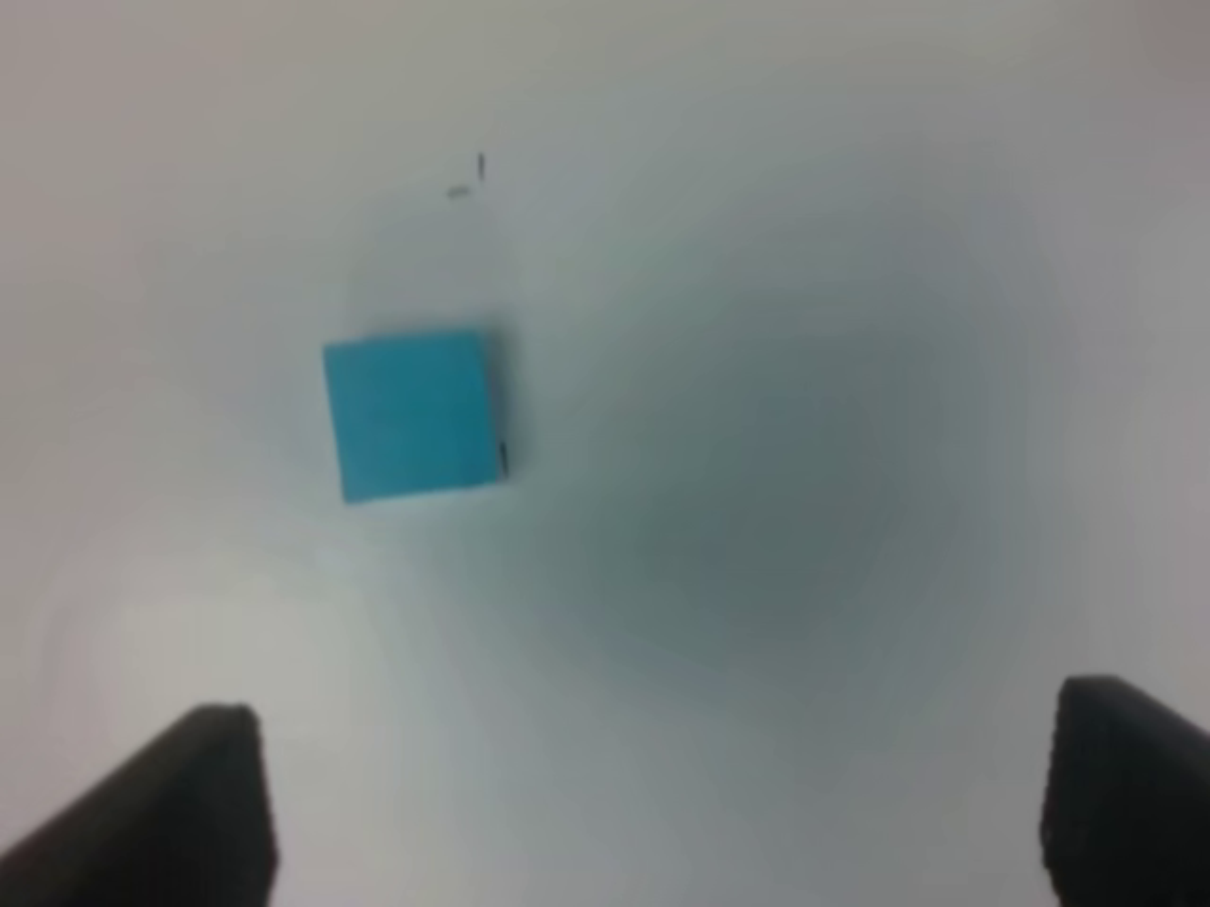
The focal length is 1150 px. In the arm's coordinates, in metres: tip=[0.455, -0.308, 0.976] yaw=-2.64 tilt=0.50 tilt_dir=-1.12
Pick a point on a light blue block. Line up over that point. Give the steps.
Light blue block: at (409, 397)
Spot straight below the gripper: (568, 632)
Offset right in the image ≈ -0.045 m
Offset up in the image ≈ 0.063 m
Image right, in the arm's axes = (cos(yaw), sin(yaw)) = (cos(-2.64), sin(-2.64)) = (-0.877, -0.481)
Image up, in the arm's axes = (-sin(yaw), cos(yaw)) = (0.481, -0.877)
Move = offset right × image right + offset up × image up = -0.045 × (-0.877, -0.481) + 0.063 × (0.481, -0.877) = (0.070, -0.034) m
Goal = tip + move = (0.455, -0.308) + (0.070, -0.034) = (0.525, -0.342) m
Distance to move = √(0.070² + (-0.034)²) = 0.078 m
Lined up before moving (within 0.02 m)? 0.078 ≥ 0.02, so no
